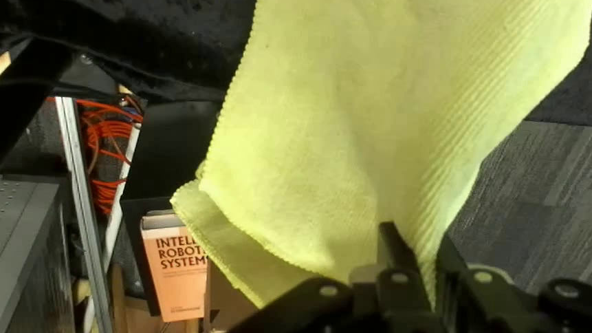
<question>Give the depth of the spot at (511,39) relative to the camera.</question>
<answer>0.141 m</answer>
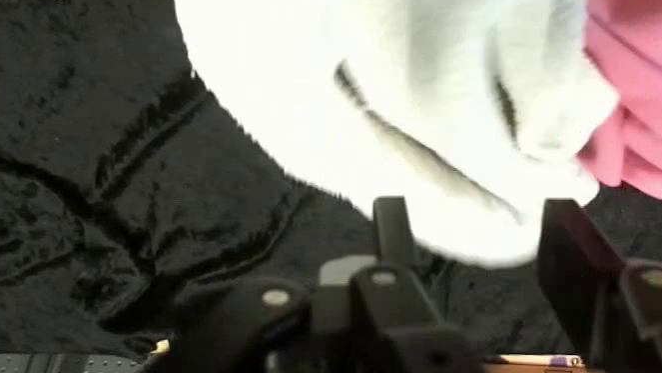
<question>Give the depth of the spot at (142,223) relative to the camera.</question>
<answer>0.506 m</answer>
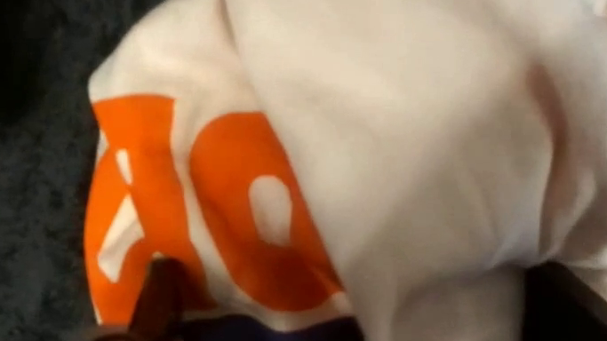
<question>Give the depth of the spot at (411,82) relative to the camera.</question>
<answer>0.128 m</answer>
